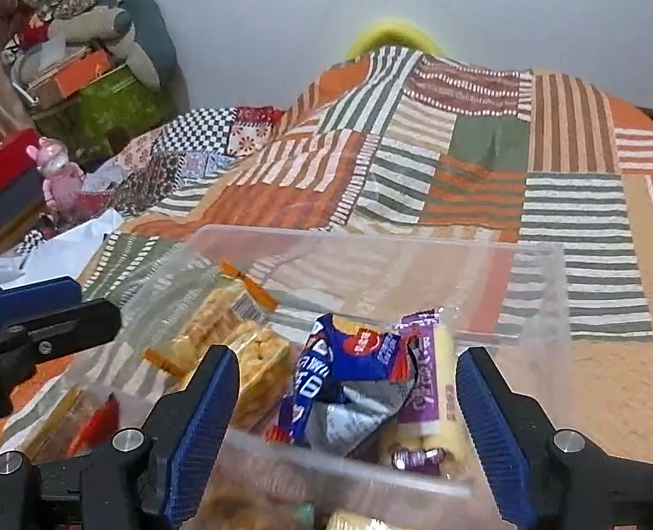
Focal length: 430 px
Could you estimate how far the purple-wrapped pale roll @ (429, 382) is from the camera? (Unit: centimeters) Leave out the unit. 22.3
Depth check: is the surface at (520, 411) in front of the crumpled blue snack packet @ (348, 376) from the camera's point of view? yes
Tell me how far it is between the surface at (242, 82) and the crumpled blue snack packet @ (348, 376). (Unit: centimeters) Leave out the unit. 163.5
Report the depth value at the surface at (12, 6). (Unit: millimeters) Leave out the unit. 1333
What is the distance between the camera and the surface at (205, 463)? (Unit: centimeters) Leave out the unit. 8.5
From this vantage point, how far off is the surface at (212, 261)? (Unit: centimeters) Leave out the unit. 33.4
